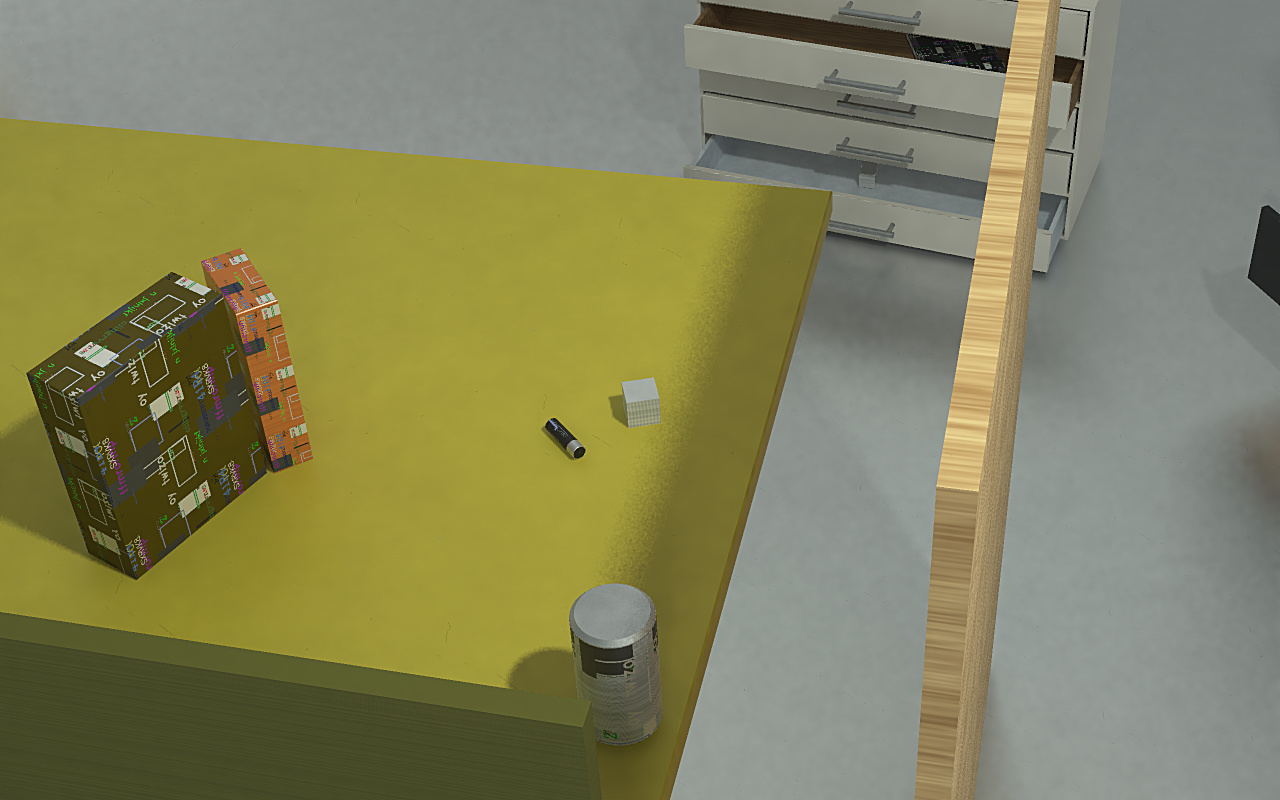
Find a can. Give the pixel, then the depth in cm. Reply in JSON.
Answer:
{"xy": [618, 662], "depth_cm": 137.9}

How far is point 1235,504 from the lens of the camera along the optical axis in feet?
8.739

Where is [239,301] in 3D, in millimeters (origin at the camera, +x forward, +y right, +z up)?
(1606, -349, 86)

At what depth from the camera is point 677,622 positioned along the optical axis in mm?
1544

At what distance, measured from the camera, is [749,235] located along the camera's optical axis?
6.439ft

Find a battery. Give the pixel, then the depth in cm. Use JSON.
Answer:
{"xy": [565, 438], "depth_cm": 170.9}

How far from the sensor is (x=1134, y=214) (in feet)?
10.574

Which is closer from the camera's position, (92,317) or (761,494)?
(92,317)

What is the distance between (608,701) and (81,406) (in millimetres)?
488

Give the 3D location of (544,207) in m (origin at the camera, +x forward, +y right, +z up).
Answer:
(2.023, -0.105, 0.211)

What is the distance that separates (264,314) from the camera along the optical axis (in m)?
1.607

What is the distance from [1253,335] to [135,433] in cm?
199.1

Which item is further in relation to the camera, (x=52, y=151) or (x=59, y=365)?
(x=52, y=151)

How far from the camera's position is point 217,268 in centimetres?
164.5

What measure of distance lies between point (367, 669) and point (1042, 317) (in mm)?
2098

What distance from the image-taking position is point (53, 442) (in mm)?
1555

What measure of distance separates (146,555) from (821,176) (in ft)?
6.460

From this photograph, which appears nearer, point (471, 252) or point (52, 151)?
point (471, 252)

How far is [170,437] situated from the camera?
1587mm
